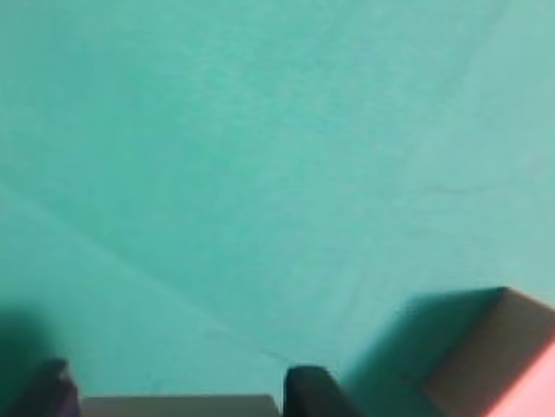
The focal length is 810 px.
distance from camera to the point at [262, 111]: 17.9 cm.
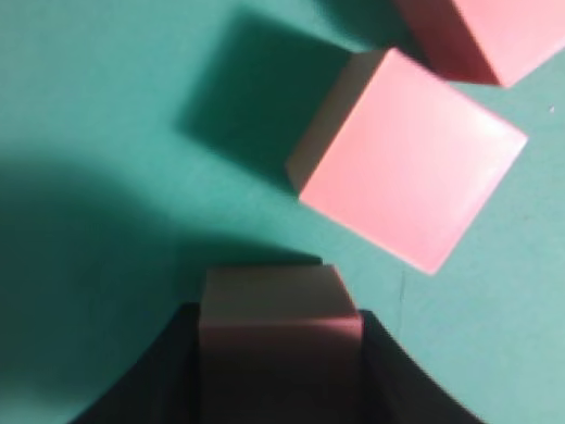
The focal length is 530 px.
distance from camera to the point at [226, 207]: 12.3 cm.
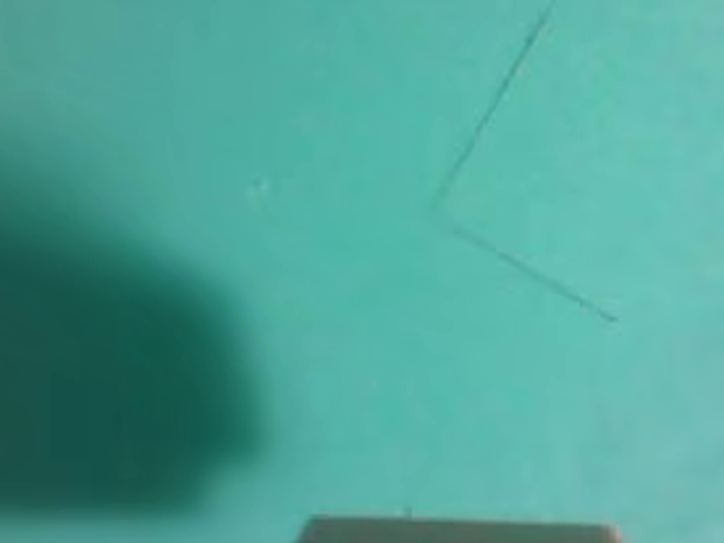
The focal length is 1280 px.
distance from camera to the point at [683, 470]: 16.7 cm.
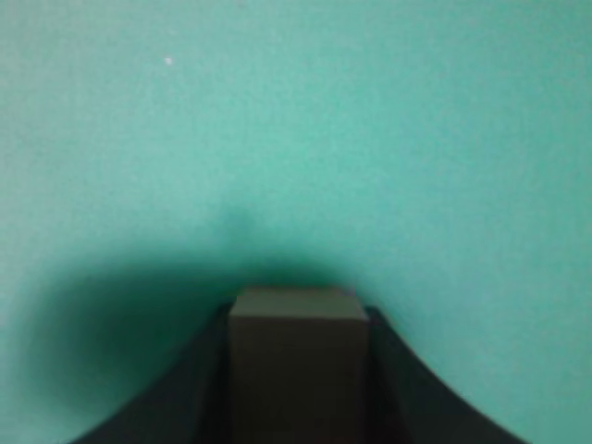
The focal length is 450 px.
distance from camera to the point at [56, 413]: 12.8 cm.
